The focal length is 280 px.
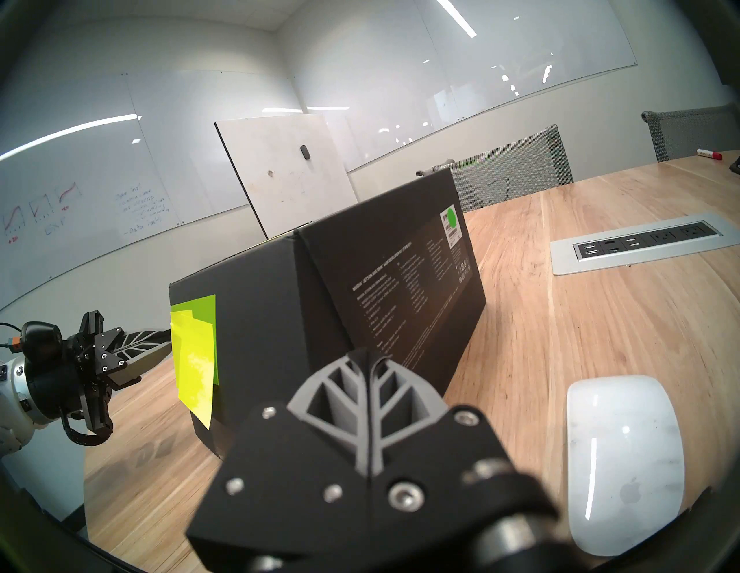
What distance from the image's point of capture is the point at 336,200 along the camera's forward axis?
8.960 ft

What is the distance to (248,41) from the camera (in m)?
2.422

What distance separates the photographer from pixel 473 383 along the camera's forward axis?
0.687 feet

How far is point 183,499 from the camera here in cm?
18.9

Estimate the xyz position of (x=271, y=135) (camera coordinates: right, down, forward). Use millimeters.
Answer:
(-779, -1172, 2203)

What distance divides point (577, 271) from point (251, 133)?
2.381 metres

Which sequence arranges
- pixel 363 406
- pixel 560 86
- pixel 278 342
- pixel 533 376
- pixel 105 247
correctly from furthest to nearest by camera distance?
pixel 560 86, pixel 105 247, pixel 533 376, pixel 278 342, pixel 363 406

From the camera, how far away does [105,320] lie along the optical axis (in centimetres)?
141.2

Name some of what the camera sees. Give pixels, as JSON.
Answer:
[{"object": "white mouse", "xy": [625, 460]}]

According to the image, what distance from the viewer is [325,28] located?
2.438 m

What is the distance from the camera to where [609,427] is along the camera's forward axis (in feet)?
0.385

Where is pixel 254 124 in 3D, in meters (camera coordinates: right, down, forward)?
(-0.880, -1.214, 2.087)

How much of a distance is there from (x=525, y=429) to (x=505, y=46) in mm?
2745

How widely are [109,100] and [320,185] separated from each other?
174.3cm

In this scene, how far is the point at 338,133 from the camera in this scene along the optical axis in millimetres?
2872

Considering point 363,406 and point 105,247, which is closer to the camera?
point 363,406

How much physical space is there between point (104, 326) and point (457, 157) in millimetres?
2922
